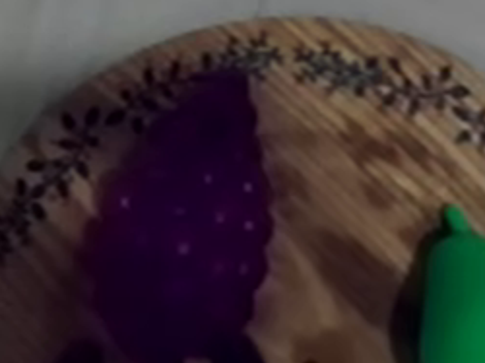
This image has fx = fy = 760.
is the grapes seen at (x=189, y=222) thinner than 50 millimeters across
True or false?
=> False
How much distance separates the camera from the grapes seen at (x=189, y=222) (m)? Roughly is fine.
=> I'd estimate 0.25 meters.
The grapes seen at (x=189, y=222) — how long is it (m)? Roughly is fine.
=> Probably 0.10 meters.
